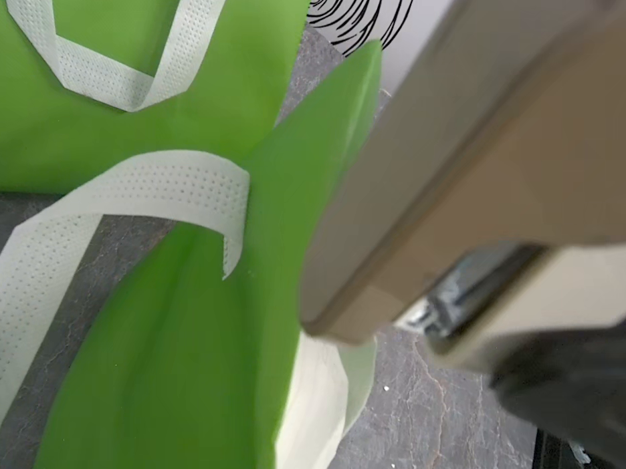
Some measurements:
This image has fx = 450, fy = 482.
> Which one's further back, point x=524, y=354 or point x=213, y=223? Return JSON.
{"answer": "point x=213, y=223"}
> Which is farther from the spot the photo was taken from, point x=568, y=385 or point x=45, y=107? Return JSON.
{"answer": "point x=45, y=107"}
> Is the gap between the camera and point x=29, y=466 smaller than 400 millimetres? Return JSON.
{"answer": true}
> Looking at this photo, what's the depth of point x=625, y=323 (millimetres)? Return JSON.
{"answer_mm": 69}
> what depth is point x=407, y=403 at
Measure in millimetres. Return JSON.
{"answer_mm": 399}
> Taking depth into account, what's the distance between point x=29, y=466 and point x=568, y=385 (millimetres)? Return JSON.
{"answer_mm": 277}
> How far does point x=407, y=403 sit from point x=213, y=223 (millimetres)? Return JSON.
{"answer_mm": 315}
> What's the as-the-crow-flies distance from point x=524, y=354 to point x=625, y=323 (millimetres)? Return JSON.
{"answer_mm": 13}
